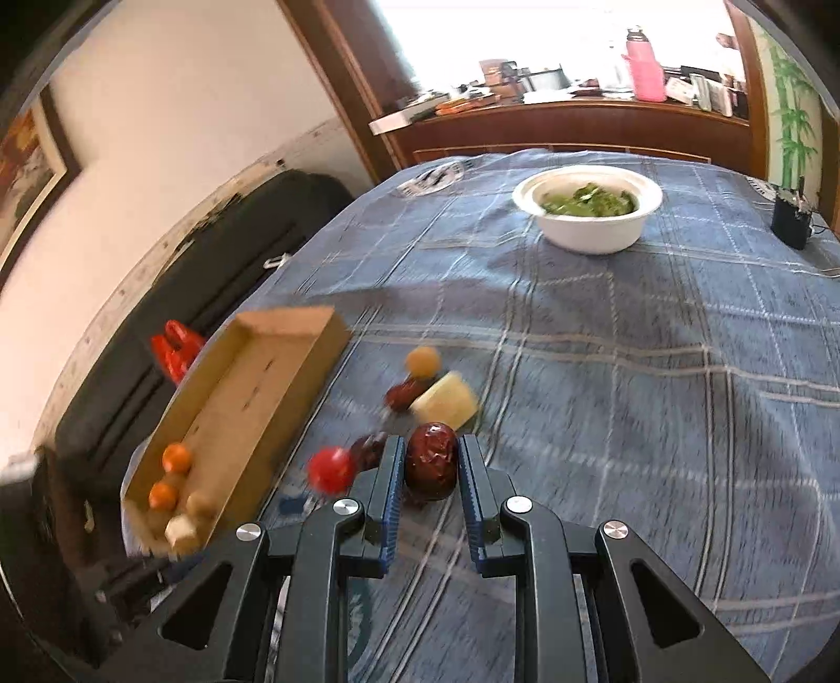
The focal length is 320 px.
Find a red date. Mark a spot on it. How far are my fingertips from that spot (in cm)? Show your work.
Where the fingertips would meet: pixel (430, 450), depth ≈ 12.9 cm
Red date: pixel (432, 461), depth ≈ 10.8 cm
Ahead = object depth - fingertip depth = 10.8 - 12.9 = -2.1 cm
Right of the fingertips ≈ 0.0 cm
Down from the fingertips ≈ -0.2 cm
Total distance = √(ahead² + right² + down²) = √((-2.1)² + 0.0² + (-0.2)²) = 2.1 cm
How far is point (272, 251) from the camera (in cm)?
111.0
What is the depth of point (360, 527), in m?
0.07
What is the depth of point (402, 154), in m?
1.10
